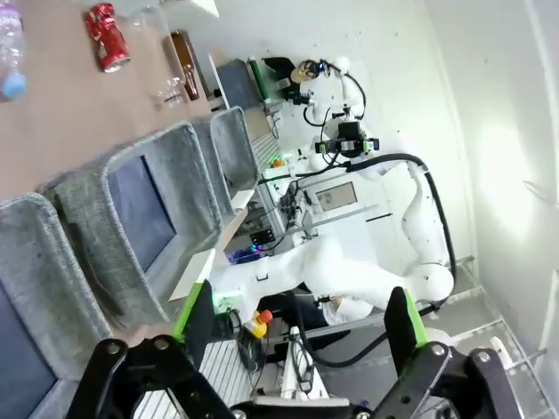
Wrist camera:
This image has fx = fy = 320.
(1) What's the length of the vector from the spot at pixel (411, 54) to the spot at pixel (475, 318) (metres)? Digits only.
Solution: 2.957
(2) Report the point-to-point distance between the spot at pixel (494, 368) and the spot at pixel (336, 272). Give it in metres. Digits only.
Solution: 0.775
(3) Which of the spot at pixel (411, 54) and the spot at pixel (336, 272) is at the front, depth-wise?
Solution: spot at pixel (336, 272)
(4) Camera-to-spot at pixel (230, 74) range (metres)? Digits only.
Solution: 1.694
